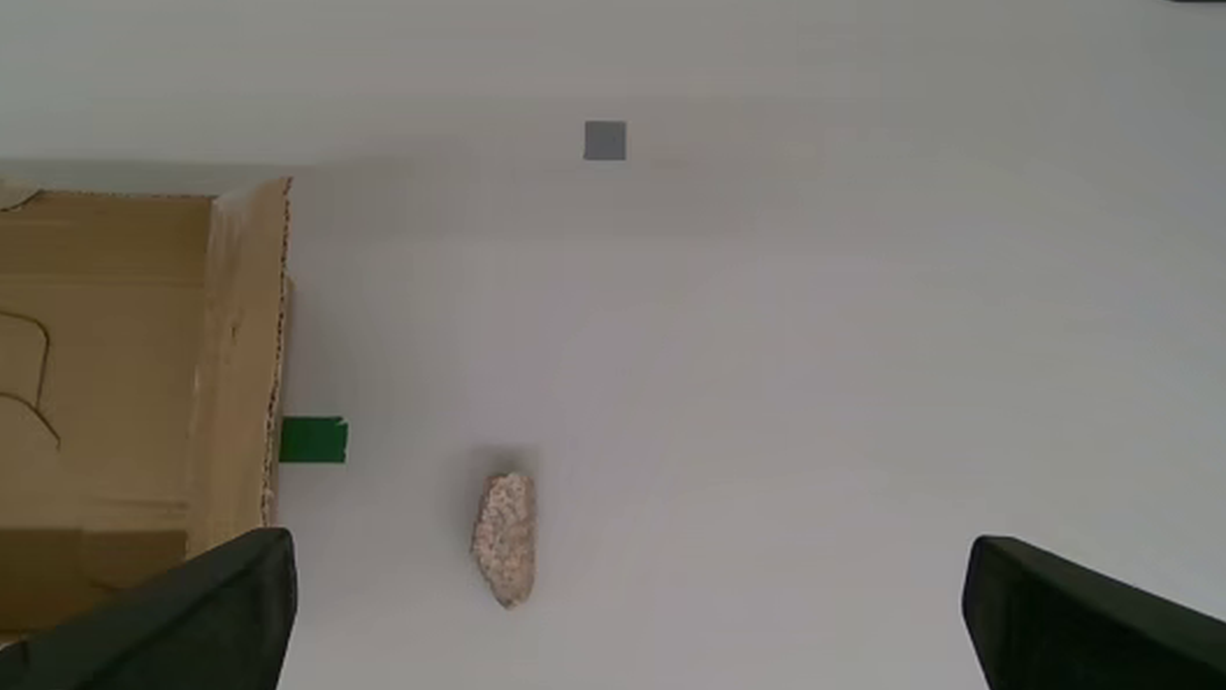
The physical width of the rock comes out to 0.031 metres.
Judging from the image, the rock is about 0.067 metres long.
